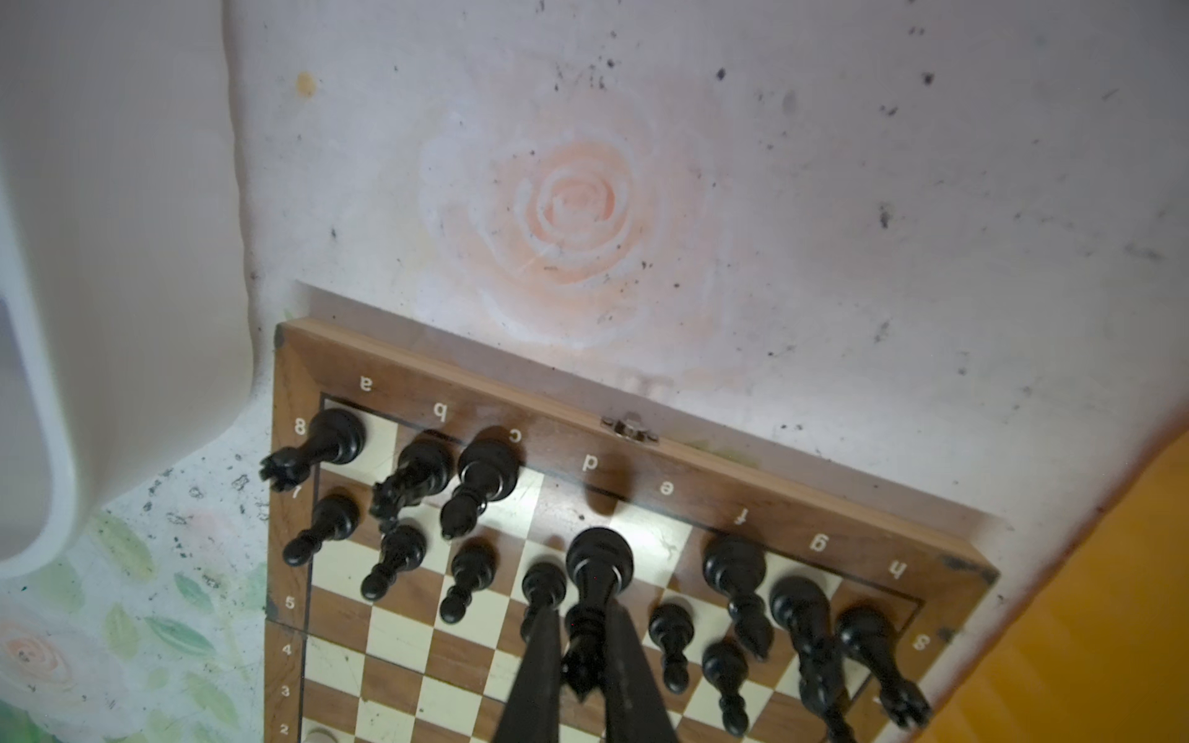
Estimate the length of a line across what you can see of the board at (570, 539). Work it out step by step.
Real span ≈ 24.8 cm
Edges: (269, 530), (978, 553)
Span in the image = √((978 − 269)² + (553 − 530)²) = 709 px
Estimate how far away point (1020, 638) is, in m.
0.14
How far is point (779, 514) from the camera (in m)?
0.13
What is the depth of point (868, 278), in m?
0.12
